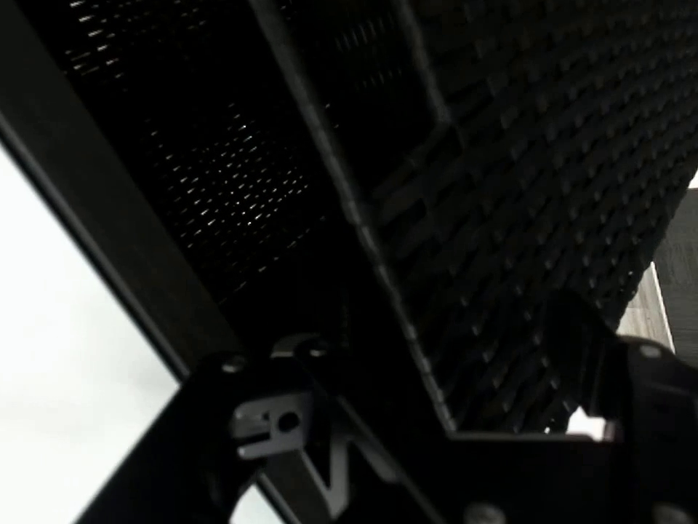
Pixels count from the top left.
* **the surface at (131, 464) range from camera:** 3.4 in
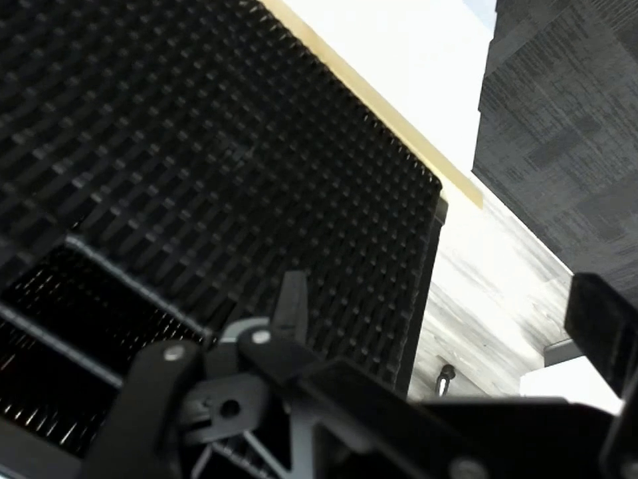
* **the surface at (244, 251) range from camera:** 11.2 in
